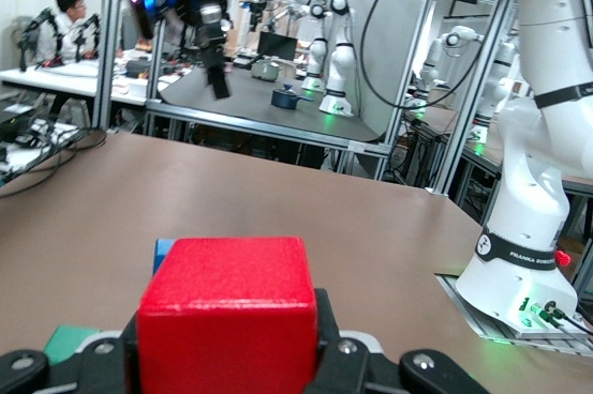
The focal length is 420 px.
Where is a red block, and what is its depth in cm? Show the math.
Location: (227, 312)
Endpoints: (137, 321), (315, 321)
Apparent size = 315 − 137 = 178 px
Real size ≈ 5.0 cm
Depth = focal length × real size / apparent size = 420 × 5.0 / 178 = 11.8 cm
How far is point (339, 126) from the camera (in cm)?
242.5
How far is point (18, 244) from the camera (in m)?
0.693
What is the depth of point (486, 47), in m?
1.366
